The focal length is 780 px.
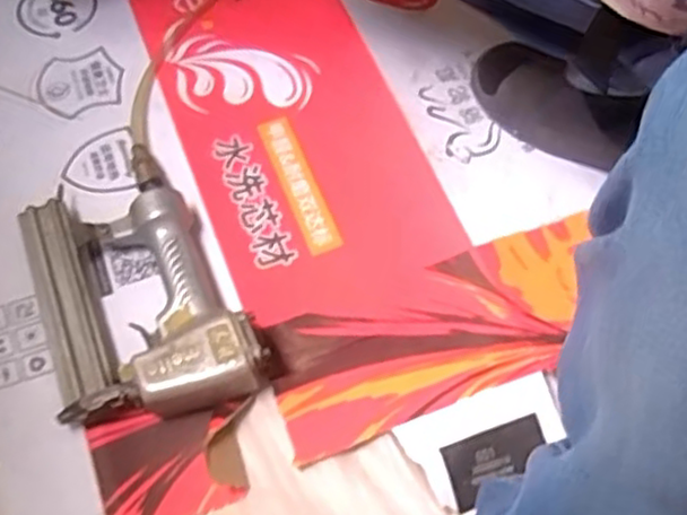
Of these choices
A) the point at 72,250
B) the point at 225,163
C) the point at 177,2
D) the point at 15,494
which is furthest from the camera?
the point at 177,2

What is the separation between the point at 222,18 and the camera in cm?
87.3

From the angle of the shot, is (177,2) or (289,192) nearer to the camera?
(289,192)

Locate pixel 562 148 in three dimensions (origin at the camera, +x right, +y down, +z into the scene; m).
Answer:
(0.217, -0.108, 0.781)

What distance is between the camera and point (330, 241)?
73.8 cm

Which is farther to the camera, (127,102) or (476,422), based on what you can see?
(127,102)

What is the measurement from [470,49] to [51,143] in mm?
453

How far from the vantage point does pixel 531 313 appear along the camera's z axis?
27.61 inches

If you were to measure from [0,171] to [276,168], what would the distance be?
27.3 centimetres

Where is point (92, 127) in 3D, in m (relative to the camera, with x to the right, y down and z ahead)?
(-0.259, -0.135, 0.802)

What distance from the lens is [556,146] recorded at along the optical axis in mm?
781

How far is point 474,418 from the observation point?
64.6 centimetres

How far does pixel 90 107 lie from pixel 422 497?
20.18 inches

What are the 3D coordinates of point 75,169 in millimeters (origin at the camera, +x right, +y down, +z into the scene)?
(-268, -87, 777)

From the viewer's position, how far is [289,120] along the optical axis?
0.808 m

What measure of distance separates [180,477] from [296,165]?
31.9cm

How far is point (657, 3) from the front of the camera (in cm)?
31.4

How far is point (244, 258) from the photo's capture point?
2.396 feet

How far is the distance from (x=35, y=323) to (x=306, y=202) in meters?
0.273

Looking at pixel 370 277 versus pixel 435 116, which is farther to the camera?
pixel 435 116

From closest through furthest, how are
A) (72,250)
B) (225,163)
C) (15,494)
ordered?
(15,494), (72,250), (225,163)

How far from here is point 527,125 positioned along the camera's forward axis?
0.783m

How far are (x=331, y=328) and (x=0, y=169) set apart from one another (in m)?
0.369
